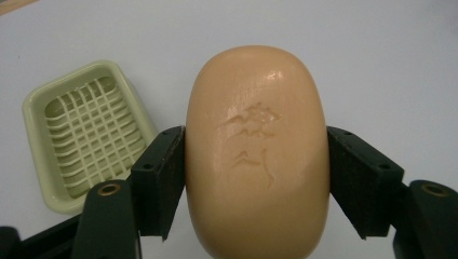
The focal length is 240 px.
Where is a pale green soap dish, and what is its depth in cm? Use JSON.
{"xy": [91, 131], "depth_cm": 19.8}
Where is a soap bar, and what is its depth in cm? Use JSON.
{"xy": [256, 154], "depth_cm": 7.9}
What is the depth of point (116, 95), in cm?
21.3
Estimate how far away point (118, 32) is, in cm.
27.2
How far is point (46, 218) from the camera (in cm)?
18.6
